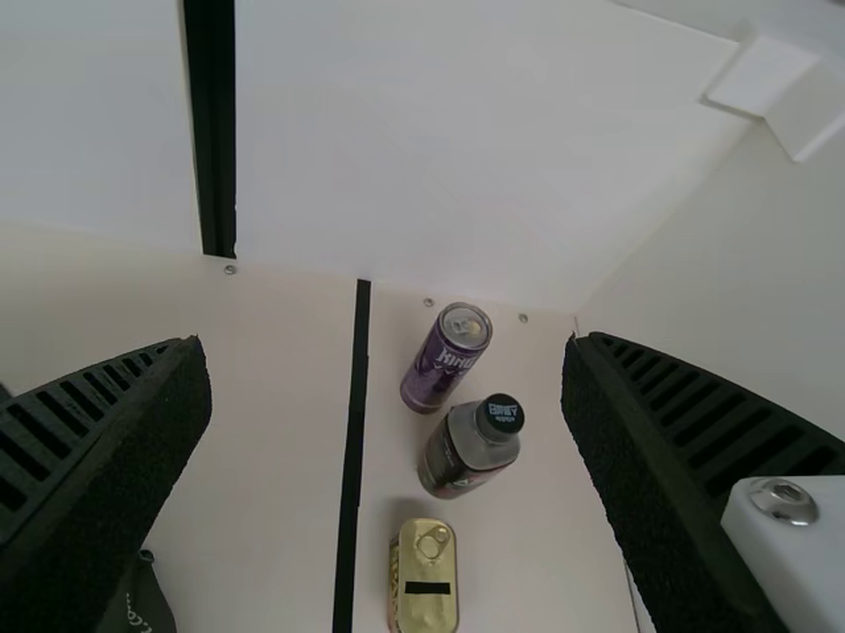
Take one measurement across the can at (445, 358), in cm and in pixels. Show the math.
Real span ≈ 5.2 cm
Opposite edges: (422, 345), (467, 371)
Span in the image = √((467 - 422)² + (371 - 345)²) = 52 px
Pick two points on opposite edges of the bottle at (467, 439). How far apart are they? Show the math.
Real span ≈ 6.9 cm
Opposite edges: (448, 412), (492, 475)
Span in the image = √((492 - 448)² + (475 - 412)²) = 77 px
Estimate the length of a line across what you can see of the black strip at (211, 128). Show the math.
Real span ≈ 3.8 cm
Opposite edges: (195, 130), (234, 127)
Span in the image = √((234 - 195)² + (130 - 127)²) = 39 px
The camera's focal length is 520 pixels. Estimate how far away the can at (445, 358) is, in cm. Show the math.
Depth = focal length · real span / span in the image = 520 · 5.2 / 52 = 52.0 cm
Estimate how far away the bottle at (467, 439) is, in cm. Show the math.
Depth = focal length · real span / span in the image = 520 · 6.9 / 77 = 46.6 cm
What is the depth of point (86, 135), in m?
0.499
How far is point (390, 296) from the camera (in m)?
0.692
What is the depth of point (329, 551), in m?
0.498
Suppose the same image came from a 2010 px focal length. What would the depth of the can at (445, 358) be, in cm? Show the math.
Depth = focal length · real span / span in the image = 2010 · 5.2 / 52 = 201.0 cm
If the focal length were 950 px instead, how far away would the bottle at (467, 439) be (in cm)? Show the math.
Depth = focal length · real span / span in the image = 950 · 6.9 / 77 = 85.1 cm
